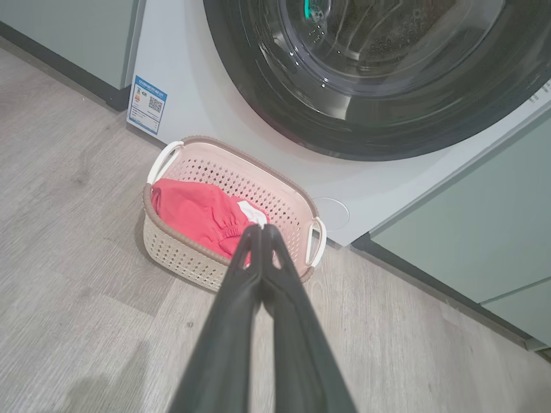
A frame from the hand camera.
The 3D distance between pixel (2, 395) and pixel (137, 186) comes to 15 inches.
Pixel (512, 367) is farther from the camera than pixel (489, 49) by 19 inches.
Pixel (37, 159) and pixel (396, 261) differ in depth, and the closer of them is pixel (37, 159).
